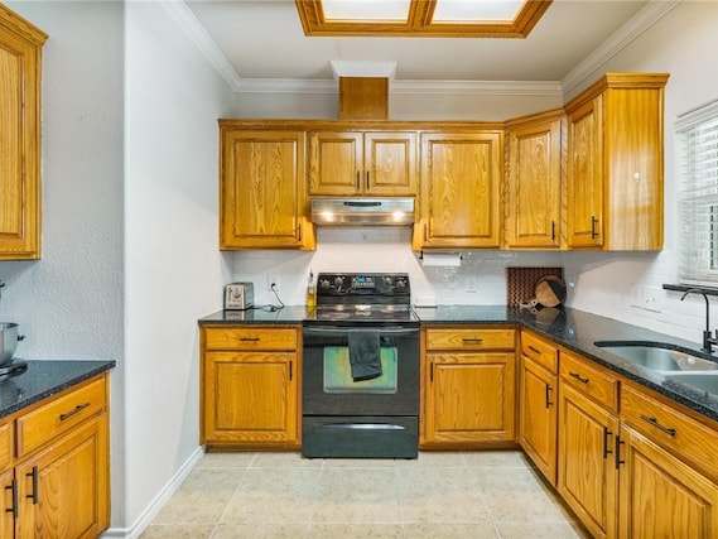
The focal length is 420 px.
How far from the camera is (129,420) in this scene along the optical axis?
1.91m

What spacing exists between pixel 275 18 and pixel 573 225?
7.15 ft

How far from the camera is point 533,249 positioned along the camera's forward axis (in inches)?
113

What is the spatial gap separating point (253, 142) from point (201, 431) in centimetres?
199

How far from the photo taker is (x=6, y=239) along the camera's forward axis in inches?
67.9

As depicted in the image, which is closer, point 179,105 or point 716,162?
point 716,162

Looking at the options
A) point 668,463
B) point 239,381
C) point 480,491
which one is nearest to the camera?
point 668,463

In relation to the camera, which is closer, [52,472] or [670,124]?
[52,472]

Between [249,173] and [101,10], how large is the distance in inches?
50.4

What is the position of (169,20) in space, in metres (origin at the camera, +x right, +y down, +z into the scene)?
(-1.01, -1.33, 2.26)

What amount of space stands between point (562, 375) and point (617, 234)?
0.82 metres

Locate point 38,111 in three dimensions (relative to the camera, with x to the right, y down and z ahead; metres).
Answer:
(-1.39, -0.69, 1.86)

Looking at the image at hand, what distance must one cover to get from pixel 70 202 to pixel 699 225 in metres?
2.99

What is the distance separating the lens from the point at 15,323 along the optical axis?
1898 millimetres

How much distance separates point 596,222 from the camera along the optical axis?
7.57 ft

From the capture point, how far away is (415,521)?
205cm

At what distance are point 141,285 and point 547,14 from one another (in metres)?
2.59

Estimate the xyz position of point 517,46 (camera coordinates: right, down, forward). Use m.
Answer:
(1.04, -1.46, 2.68)

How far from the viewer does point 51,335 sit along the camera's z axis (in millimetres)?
1900

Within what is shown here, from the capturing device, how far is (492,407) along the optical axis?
2.66 meters

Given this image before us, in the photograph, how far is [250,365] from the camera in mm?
2714

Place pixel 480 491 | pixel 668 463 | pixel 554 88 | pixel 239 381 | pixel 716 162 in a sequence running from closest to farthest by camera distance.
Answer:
pixel 668 463 → pixel 716 162 → pixel 480 491 → pixel 239 381 → pixel 554 88
